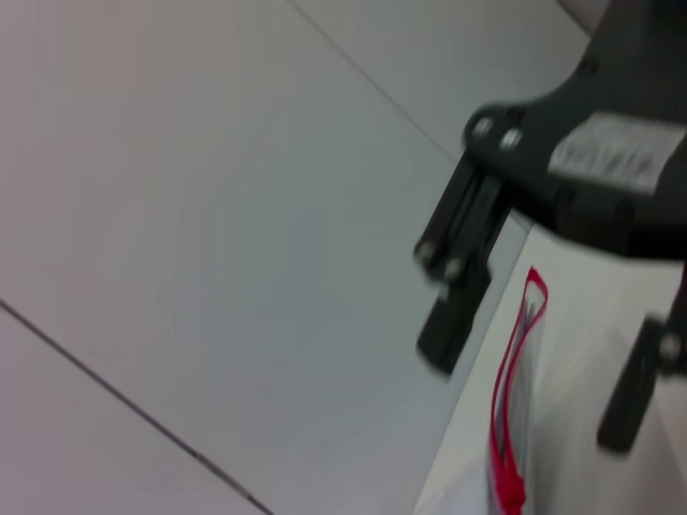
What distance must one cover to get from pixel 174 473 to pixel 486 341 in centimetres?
32.5

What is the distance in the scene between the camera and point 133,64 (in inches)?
21.07

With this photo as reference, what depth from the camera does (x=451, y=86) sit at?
2.352 feet

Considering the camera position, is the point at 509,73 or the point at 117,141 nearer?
the point at 117,141

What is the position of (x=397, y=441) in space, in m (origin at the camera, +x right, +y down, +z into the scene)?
(0.054, 0.159, 0.575)

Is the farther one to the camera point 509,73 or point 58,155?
point 509,73

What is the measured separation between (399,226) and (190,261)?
0.220m

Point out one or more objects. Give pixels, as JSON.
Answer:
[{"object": "zipper", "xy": [502, 408]}]

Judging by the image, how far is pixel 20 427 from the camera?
1.409 ft

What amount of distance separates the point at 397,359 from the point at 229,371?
0.540 feet

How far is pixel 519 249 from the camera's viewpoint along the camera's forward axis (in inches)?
27.30

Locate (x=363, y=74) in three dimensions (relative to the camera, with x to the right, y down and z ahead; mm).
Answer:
(27, -187, 659)

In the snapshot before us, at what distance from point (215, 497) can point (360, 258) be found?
243 mm

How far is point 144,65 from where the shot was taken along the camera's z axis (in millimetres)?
540

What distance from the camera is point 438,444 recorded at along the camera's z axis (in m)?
0.597

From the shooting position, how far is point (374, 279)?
0.610 m

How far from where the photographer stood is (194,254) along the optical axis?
523 millimetres
